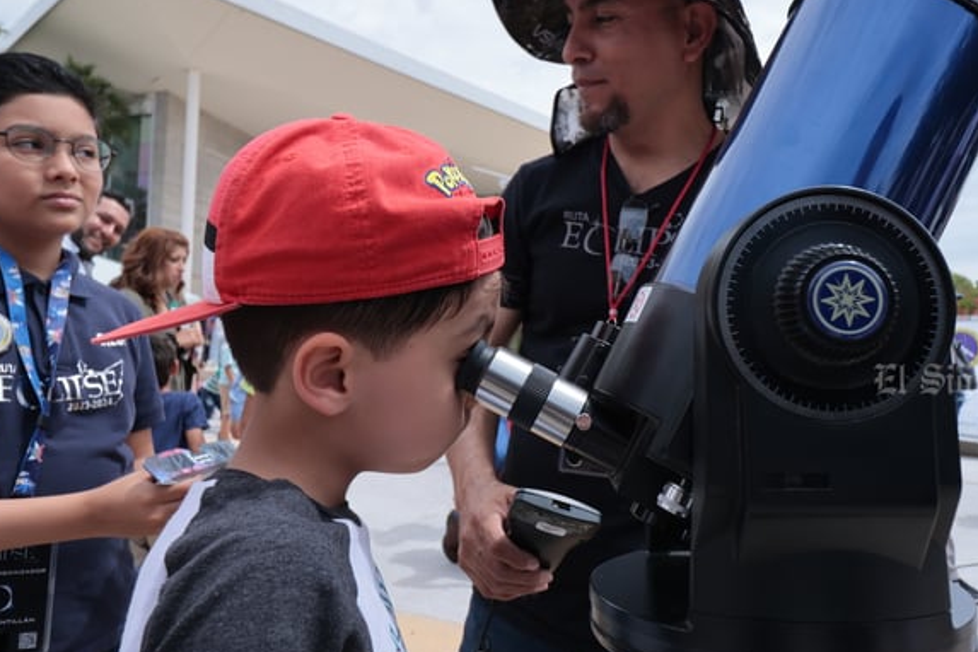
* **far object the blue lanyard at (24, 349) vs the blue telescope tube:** The blue lanyard.
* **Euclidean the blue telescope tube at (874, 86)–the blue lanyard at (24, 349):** 88.2 centimeters.
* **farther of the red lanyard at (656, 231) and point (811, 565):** The red lanyard at (656, 231).
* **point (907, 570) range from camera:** 67.3 centimeters.
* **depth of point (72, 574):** 107.6 centimeters.
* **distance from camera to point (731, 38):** 123.9 centimeters.
